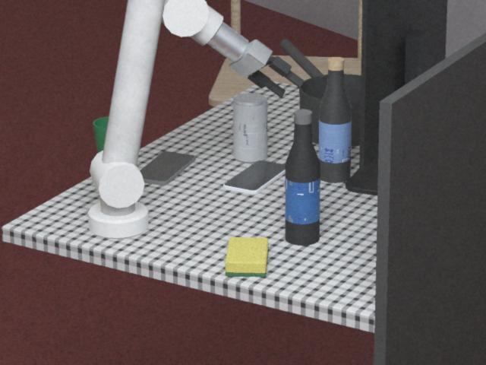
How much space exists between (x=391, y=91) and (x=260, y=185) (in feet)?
1.006

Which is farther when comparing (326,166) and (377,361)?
(326,166)

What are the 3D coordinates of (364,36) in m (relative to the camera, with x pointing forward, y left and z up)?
(2.953, -0.203, 0.245)

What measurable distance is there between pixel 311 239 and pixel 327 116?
312mm

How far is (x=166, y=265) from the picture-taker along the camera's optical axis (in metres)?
2.943

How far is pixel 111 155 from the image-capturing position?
3.017m

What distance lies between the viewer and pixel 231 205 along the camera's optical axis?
10.443 ft

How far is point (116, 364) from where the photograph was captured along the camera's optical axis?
175.14 inches

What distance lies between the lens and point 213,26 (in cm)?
300.4

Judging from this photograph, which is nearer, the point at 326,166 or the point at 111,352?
the point at 326,166

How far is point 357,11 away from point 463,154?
4.096 meters

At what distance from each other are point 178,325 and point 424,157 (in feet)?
6.560

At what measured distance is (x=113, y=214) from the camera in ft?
10.010

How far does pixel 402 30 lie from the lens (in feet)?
10.364

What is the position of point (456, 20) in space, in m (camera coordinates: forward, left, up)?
(6.502, -0.785, 0.595)

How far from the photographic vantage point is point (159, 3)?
2.937 meters

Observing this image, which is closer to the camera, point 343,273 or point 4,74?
point 343,273
